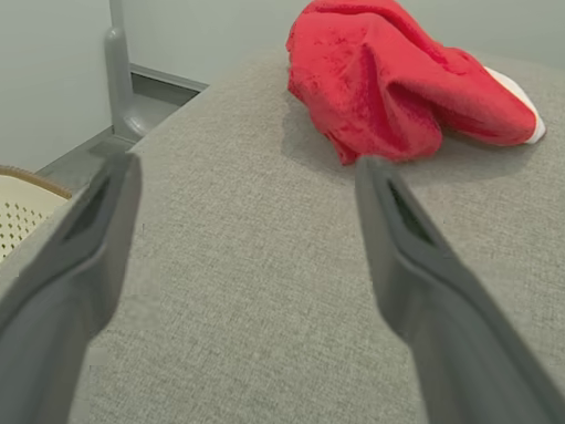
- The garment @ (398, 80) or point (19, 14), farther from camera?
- Between point (19, 14) and the garment @ (398, 80), the one that lies farther from the camera is point (19, 14).
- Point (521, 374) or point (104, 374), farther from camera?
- Between point (104, 374) and point (521, 374), the one that lies farther from the camera is point (104, 374).
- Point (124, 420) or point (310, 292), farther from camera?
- Between point (310, 292) and point (124, 420), the one that lies farther from the camera is point (310, 292).
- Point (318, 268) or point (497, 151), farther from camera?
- Between point (497, 151) and point (318, 268), the one that lies farther from the camera is point (497, 151).
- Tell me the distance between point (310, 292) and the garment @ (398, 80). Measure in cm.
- The distance of point (310, 292) from the garment @ (398, 80) is about 11.9 cm.
